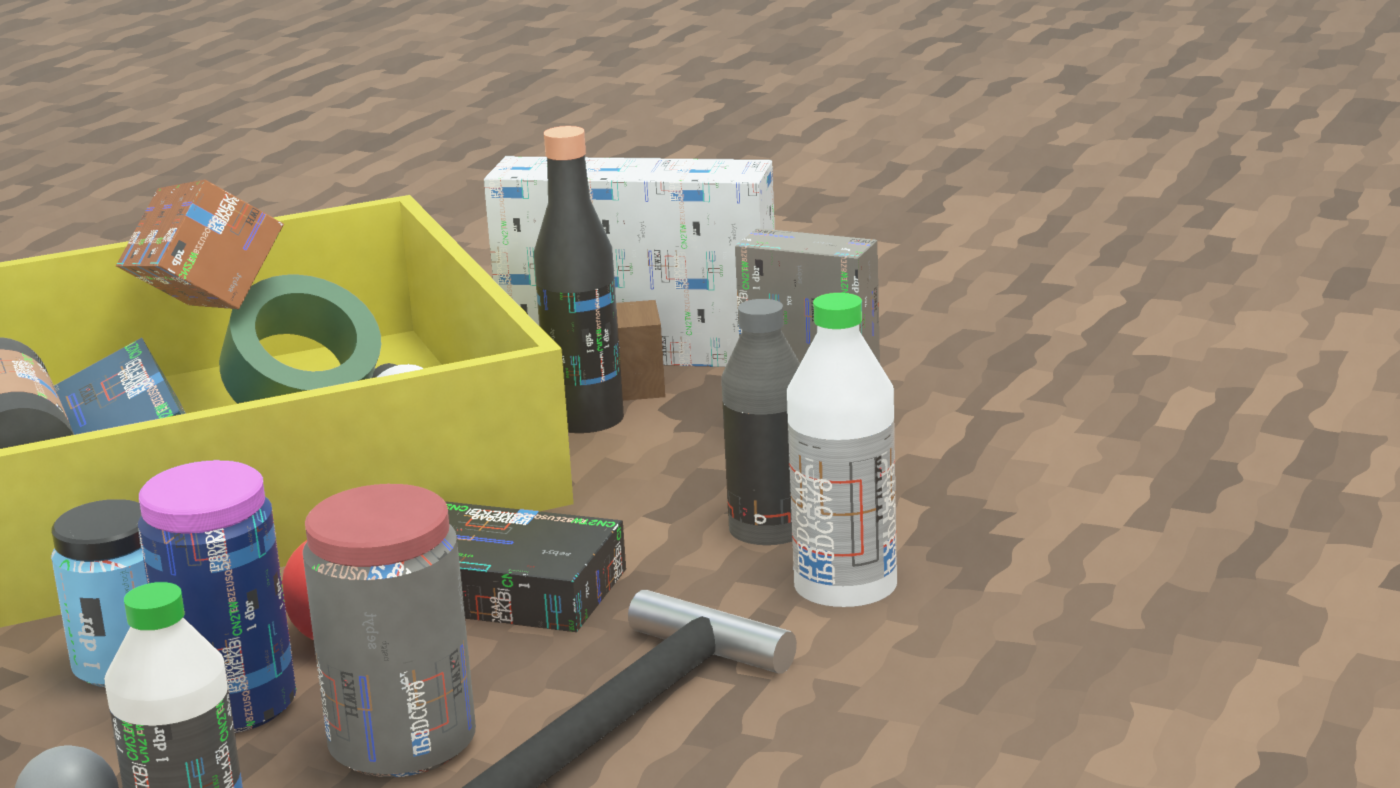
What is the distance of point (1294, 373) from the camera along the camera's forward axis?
1.80 meters

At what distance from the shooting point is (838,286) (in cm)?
164.3

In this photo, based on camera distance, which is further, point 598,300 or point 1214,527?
point 598,300

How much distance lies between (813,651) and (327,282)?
0.53 m

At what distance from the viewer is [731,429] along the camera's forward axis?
5.092 feet

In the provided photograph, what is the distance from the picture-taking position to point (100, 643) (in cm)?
141.7

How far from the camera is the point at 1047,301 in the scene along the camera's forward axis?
77.76 inches

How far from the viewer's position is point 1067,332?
6.255 feet

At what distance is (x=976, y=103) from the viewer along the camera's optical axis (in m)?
2.55

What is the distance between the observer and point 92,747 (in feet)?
4.50

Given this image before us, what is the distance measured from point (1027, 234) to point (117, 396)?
877mm

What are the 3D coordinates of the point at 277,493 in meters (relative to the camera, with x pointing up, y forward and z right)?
(-0.068, 1.559, -0.287)

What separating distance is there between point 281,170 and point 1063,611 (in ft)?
4.10

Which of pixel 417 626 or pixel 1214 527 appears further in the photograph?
pixel 1214 527

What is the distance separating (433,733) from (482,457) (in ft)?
1.08

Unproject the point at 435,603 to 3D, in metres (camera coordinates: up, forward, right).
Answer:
(-0.118, 1.289, -0.148)

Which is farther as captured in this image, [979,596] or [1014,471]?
[1014,471]
